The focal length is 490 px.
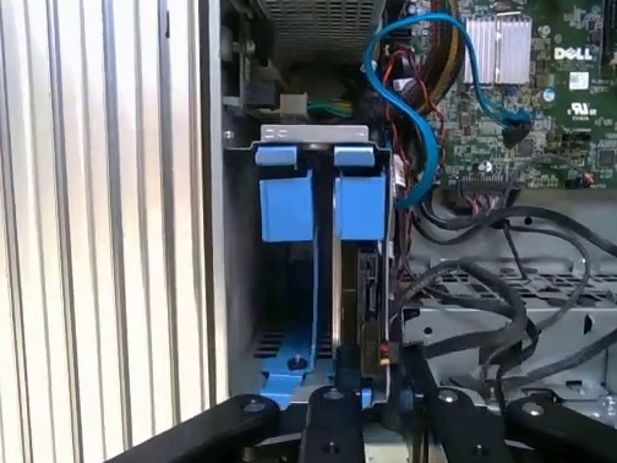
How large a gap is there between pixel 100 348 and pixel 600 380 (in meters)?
0.330

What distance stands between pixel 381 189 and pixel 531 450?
0.403 feet

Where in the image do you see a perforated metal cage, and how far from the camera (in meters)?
(561, 282), 0.309 meters

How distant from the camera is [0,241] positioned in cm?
35.9

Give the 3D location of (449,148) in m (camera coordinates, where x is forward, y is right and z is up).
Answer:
(0.320, 0.095, 0.056)

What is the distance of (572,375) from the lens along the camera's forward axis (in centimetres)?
25.8

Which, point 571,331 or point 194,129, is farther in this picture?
point 194,129

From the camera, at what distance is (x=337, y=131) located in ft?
0.632

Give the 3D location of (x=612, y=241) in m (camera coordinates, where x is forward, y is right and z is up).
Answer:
(0.334, 0.219, -0.008)

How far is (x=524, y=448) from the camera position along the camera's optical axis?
87 mm

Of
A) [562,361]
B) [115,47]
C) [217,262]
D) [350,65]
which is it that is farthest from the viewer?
[115,47]

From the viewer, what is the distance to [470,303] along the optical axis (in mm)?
265

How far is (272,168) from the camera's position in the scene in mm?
199

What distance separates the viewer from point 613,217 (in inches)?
13.09

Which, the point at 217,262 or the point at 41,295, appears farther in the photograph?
the point at 41,295

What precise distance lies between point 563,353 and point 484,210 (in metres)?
0.104

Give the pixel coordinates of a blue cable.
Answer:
(420,124)

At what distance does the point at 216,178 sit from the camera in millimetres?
187

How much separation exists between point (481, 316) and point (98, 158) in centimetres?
27.5
